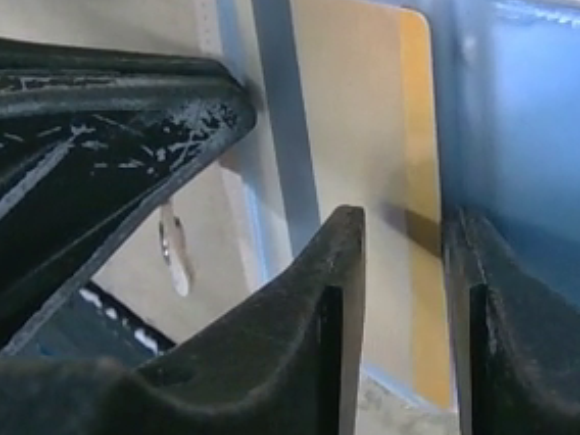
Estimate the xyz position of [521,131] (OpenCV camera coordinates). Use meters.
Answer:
(0.039, -0.014, 0.131)

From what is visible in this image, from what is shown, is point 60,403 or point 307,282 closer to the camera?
point 60,403

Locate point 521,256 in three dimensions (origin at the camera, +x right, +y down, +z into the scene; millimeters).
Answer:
(43, 7, 145)

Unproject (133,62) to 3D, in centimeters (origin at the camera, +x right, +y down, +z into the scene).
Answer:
(-3.1, -3.1, 16.5)

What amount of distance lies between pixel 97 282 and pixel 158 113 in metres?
0.174

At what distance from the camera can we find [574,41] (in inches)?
4.58

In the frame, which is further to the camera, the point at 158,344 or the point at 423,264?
the point at 158,344

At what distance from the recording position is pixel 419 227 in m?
0.161

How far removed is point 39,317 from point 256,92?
64mm

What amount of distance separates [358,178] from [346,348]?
6.5 cm

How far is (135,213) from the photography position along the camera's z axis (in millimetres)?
171

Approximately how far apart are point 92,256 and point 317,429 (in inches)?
3.82

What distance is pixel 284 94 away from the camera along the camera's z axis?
17.4cm

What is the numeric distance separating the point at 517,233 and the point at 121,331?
0.678 feet

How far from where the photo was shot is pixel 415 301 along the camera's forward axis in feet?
0.565

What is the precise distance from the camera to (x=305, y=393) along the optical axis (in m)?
0.075

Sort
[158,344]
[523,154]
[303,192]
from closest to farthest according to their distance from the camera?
[523,154] < [303,192] < [158,344]

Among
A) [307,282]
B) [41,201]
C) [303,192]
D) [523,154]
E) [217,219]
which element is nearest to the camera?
[307,282]

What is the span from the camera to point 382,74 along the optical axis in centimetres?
14.9

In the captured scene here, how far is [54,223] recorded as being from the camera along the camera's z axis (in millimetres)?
165

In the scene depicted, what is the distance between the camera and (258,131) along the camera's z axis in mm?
188

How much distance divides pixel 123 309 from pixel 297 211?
14.2 cm

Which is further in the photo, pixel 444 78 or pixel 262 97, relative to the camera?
pixel 262 97
